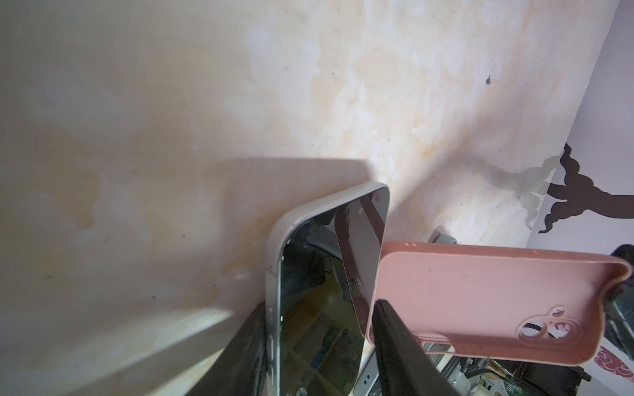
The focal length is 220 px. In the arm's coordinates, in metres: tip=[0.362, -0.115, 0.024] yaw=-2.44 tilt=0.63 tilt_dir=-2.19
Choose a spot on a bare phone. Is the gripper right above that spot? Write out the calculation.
Bare phone: at (324, 244)
Where the gripper would land: (310, 306)
Offset right in the image ≈ 0.007 m
Offset up in the image ≈ 0.027 m
Image right, in the arm's axes = (cos(yaw), sin(yaw)) = (cos(-2.44), sin(-2.44)) = (-0.764, -0.645)
Image up, in the arm's axes = (-sin(yaw), cos(yaw)) = (0.645, -0.764)
Move = offset right × image right + offset up × image up = 0.007 × (-0.764, -0.645) + 0.027 × (0.645, -0.764) = (0.012, -0.025) m
Goal = tip + move = (0.362, -0.115) + (0.012, -0.025) = (0.374, -0.140) m
Length of the move = √(0.012² + (-0.025)²) = 0.028 m
Lined up (within 0.02 m)? 0.028 ≥ 0.02, so no
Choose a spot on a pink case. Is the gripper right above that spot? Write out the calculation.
Pink case: at (465, 294)
Where the gripper would land: (310, 306)
Offset right in the image ≈ 0.105 m
Offset up in the image ≈ -0.031 m (measured in the arm's xy plane; from this camera angle, the point appears above the landing spot)
Image right, in the arm's axes = (cos(yaw), sin(yaw)) = (cos(-2.44), sin(-2.44)) = (-0.764, -0.645)
Image up, in the arm's axes = (-sin(yaw), cos(yaw)) = (0.645, -0.764)
Move = offset right × image right + offset up × image up = 0.105 × (-0.764, -0.645) + (-0.031) × (0.645, -0.764) = (-0.100, -0.044) m
Goal = tip + move = (0.362, -0.115) + (-0.100, -0.044) = (0.262, -0.159) m
Length of the move = √((-0.100)² + (-0.044)²) = 0.109 m
Lined up (within 0.02 m)? 0.109 ≥ 0.02, so no
